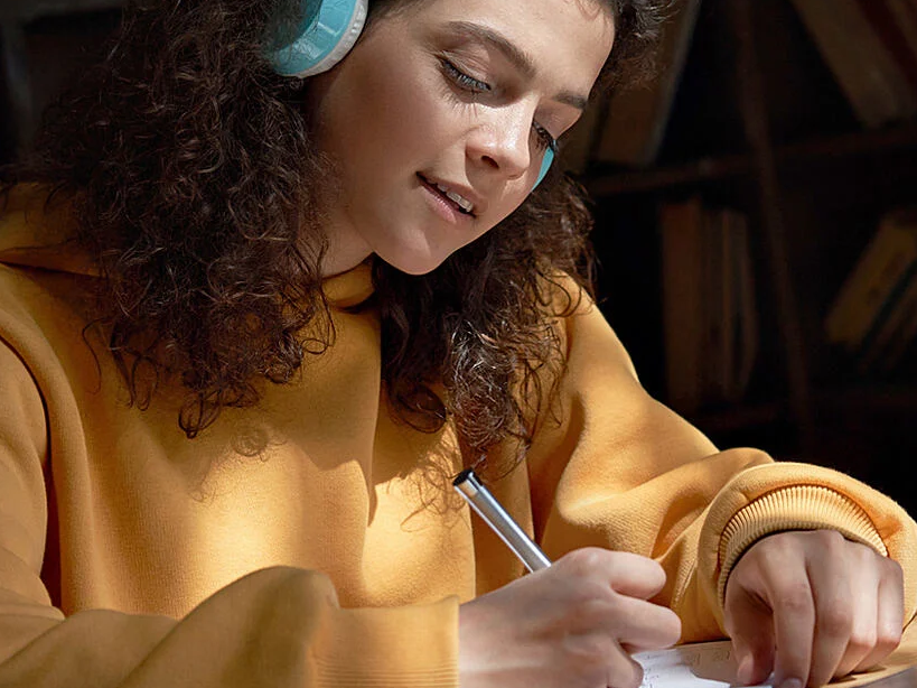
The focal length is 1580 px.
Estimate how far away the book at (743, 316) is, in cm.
304.1
